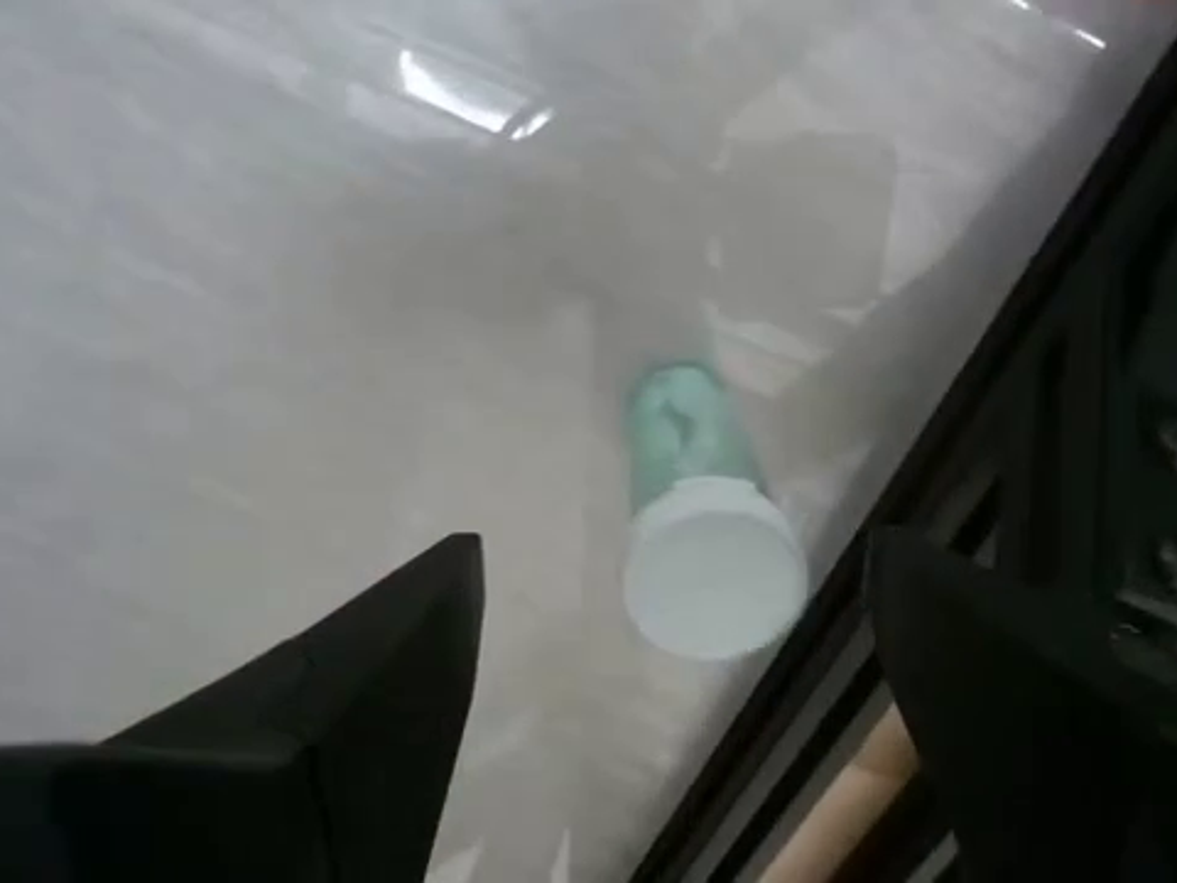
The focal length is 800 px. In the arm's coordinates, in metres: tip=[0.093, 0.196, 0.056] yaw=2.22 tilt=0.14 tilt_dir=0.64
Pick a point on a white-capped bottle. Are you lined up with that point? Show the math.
White-capped bottle: pixel (700, 531)
Where the gripper would land: (695, 572)
Gap right in the image ~ 0.000 m
Gap up in the image ~ 0.009 m
Image right, in the arm's axes = (cos(yaw), sin(yaw)) = (cos(2.22), sin(2.22)) = (-0.605, 0.797)
Image up, in the arm's axes = (-sin(yaw), cos(yaw)) = (-0.797, -0.605)
Move = gap right * image right + gap up * image up = 0.000 * (-0.605, 0.797) + 0.009 * (-0.797, -0.605) = (-0.007, -0.005) m
Target = tip + move = (0.093, 0.196) + (-0.007, -0.005) = (0.086, 0.191) m
Length of the move = sqrt((-0.007)**2 + (-0.005)**2) = 0.009 m
Lined up (within 0.02 m)? 0.009 < 0.02, so yes
